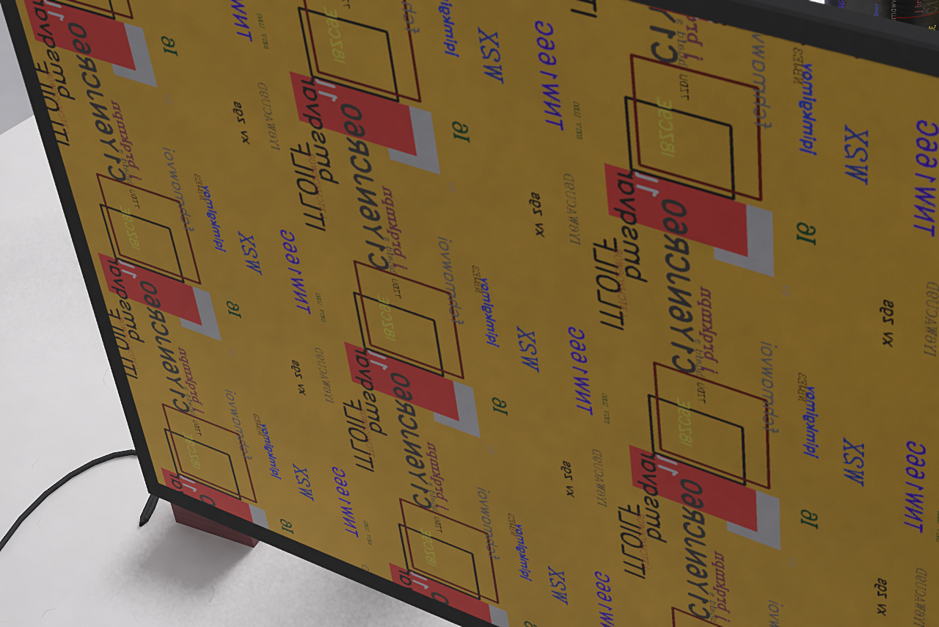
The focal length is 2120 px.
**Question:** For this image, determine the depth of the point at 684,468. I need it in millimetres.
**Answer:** 692 mm

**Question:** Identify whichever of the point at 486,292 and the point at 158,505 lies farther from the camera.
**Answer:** the point at 158,505

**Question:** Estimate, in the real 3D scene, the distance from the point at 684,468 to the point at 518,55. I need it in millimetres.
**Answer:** 156 mm

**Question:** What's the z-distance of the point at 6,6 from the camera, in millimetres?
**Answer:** 745 mm

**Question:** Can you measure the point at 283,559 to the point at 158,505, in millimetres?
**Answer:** 81 mm

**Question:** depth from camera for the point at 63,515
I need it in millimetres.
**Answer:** 1096 mm

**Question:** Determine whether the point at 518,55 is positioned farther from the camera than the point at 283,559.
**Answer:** no

